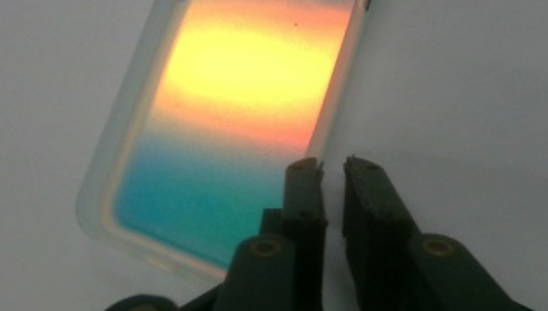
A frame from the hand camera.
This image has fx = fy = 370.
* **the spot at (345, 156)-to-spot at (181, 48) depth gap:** 3.0 cm
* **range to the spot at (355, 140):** 11.8 cm
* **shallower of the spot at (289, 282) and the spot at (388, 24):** the spot at (289, 282)
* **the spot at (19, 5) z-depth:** 16.8 cm
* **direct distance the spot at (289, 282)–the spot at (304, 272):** 1.6 cm
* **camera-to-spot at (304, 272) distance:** 7.6 cm
